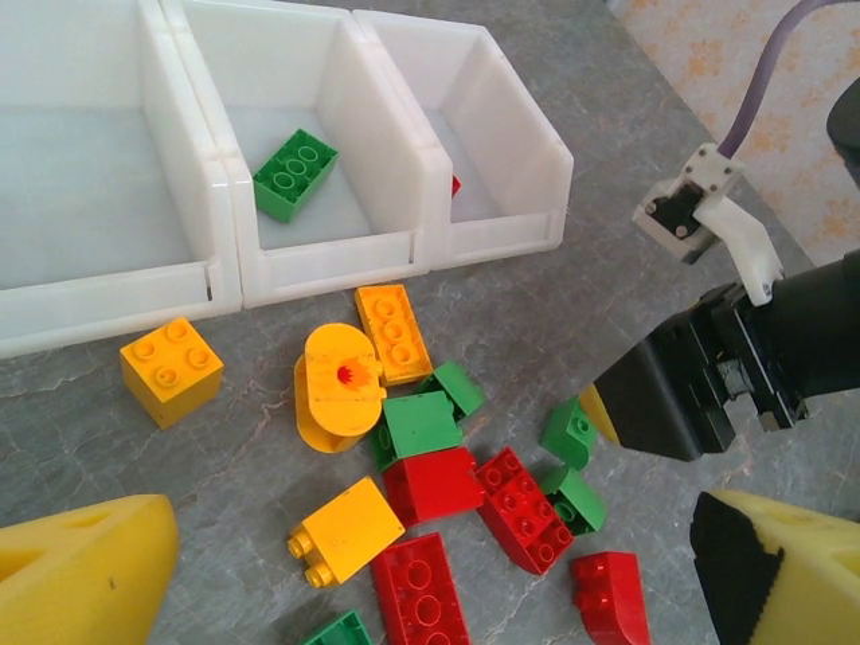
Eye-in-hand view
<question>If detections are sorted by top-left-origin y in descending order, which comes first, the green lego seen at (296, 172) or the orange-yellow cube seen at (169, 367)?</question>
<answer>the orange-yellow cube</answer>
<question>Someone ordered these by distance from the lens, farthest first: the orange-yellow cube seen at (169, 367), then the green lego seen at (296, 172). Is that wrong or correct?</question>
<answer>wrong</answer>
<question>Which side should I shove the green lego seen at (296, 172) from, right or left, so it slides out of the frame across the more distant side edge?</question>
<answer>left</answer>
